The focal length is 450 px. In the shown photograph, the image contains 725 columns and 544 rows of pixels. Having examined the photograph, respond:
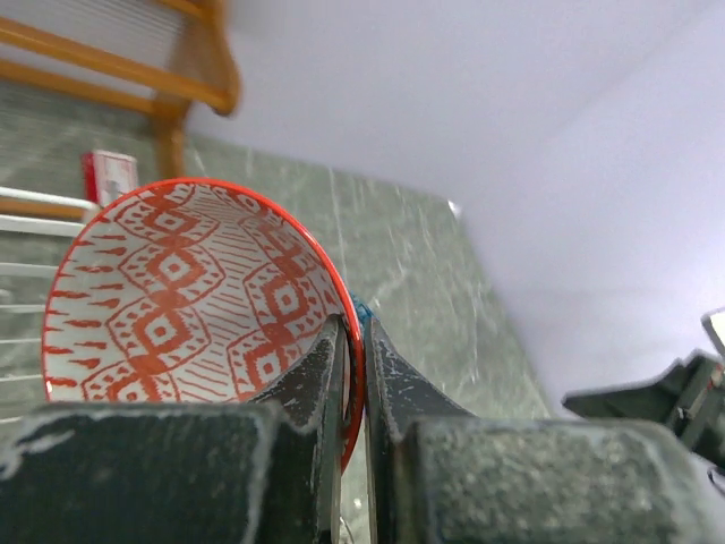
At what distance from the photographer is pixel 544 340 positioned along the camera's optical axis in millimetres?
840

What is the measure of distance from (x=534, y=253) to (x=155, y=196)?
32.40 inches

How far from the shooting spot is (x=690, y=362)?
368mm

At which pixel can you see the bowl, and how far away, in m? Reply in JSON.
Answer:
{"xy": [182, 295], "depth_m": 0.182}

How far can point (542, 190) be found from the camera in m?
0.86

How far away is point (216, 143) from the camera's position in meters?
0.60

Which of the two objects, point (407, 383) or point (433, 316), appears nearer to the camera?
point (407, 383)

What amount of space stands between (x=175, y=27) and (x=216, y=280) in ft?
1.30

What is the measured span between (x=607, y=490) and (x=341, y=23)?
572 mm

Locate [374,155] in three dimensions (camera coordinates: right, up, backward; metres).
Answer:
(0.022, 0.202, -0.750)

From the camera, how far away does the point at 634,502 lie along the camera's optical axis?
3.1 cm

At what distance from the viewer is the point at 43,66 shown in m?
0.45

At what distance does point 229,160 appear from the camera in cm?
59.6

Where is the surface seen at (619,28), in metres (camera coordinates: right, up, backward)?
(0.387, 0.370, -0.658)

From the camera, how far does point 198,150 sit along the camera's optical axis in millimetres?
569

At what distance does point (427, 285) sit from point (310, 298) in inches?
22.61

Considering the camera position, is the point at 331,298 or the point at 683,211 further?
the point at 683,211
